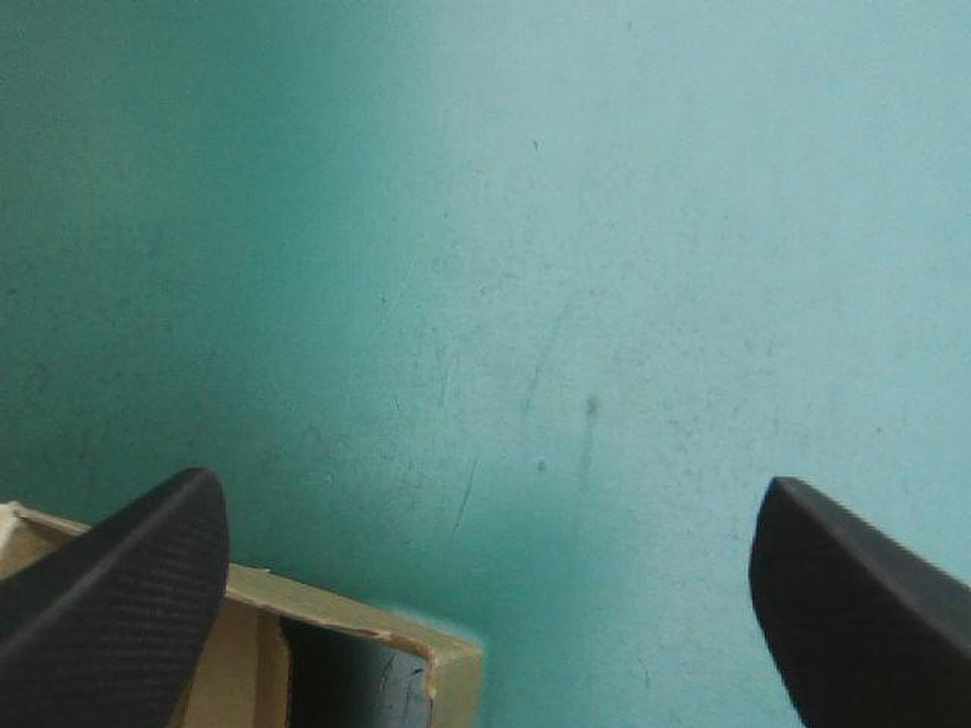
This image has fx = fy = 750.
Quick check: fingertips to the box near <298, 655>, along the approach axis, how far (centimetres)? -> Something like 16.6 cm.
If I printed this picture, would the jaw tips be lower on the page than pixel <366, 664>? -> No.
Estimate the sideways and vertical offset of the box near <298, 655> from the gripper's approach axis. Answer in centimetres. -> It's 8.6 cm left and 18.8 cm down.
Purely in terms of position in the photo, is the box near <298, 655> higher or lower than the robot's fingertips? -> The box near <298, 655> is lower in the photo.
